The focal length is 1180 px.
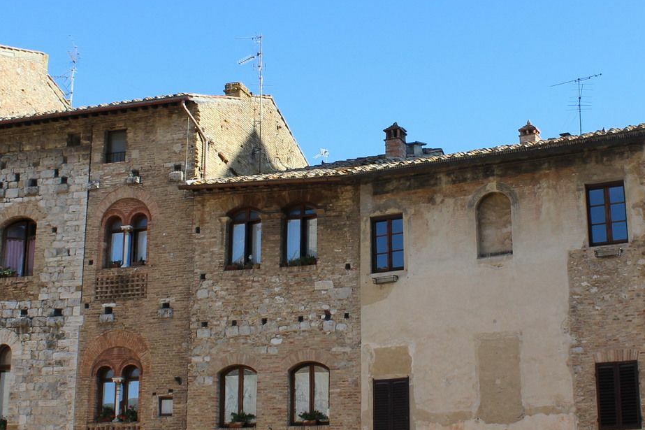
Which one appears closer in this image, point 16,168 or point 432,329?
point 432,329

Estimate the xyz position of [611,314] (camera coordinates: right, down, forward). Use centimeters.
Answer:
(568, 197, 2315)

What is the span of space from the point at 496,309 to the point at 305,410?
478 cm

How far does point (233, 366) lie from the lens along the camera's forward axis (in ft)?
86.2

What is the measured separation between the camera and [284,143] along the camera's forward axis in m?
33.4

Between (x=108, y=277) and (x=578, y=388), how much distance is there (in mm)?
11242

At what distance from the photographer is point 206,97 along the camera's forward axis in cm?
2872

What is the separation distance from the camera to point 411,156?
31283mm

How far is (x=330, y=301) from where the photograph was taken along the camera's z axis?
25.8 meters

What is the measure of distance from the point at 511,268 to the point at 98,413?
33.3 feet

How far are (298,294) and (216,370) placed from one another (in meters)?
2.52

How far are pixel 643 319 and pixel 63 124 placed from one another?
584 inches

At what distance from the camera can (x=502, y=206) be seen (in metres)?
24.9

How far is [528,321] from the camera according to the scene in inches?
937

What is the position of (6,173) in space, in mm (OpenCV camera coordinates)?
(-7883, -1047, 29552)

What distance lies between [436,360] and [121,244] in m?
8.38

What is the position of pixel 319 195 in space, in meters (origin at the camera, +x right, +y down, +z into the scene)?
(-0.06, -0.44, 26.58)

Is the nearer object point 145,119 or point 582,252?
point 582,252

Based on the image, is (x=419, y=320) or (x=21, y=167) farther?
(x=21, y=167)

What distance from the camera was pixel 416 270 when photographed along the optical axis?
25156 mm

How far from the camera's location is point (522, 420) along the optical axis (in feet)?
76.7
